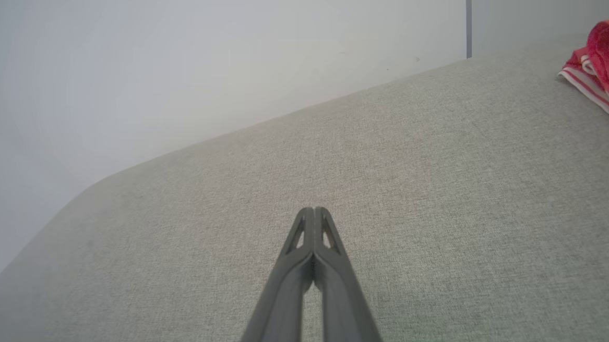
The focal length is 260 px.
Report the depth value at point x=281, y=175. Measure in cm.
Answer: It's about 28.2 cm away.
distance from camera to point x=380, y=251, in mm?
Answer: Estimated at 178 mm.
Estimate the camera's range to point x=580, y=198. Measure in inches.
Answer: It's 5.9 in away.
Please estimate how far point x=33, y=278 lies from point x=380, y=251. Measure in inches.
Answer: Estimated: 19.2 in.
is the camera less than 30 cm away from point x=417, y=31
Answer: no
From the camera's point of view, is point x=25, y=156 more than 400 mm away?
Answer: yes
